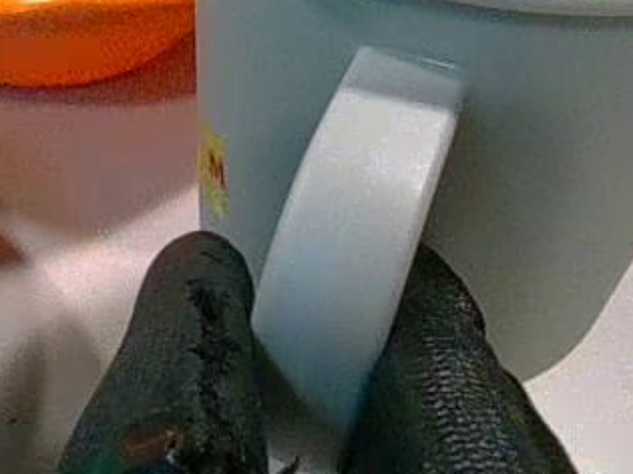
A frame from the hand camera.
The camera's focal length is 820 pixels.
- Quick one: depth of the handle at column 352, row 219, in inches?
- Approximately 2.7 inches
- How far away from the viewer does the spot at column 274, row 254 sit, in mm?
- Approximately 70 millimetres
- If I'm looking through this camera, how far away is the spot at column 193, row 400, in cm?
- Approximately 6.2 centimetres
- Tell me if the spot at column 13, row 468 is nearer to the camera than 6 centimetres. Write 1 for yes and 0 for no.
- 0
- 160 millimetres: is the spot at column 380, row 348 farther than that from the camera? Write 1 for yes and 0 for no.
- 0
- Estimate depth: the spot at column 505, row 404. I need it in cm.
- Approximately 6.5 centimetres
